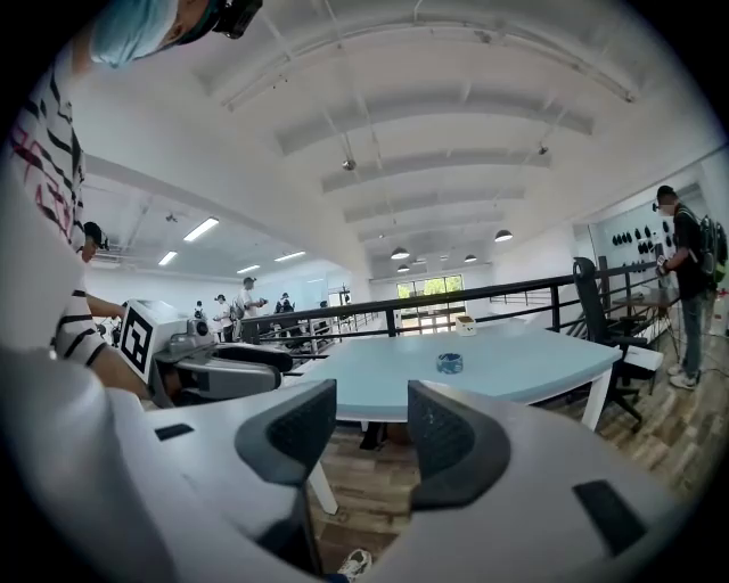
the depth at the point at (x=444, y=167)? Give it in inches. 126.1
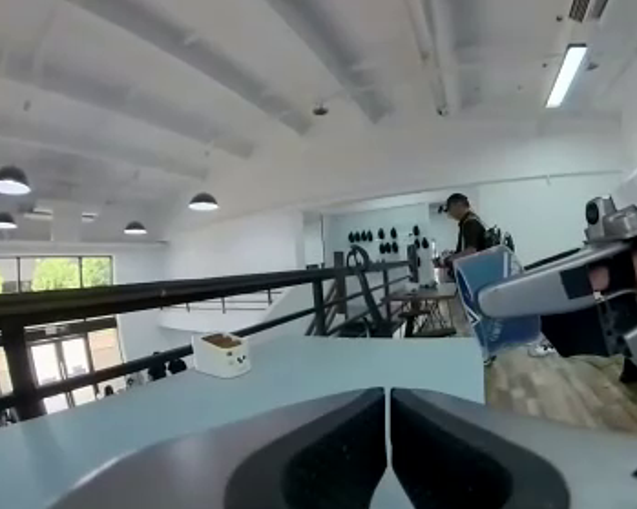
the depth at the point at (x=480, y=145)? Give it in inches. 151.2
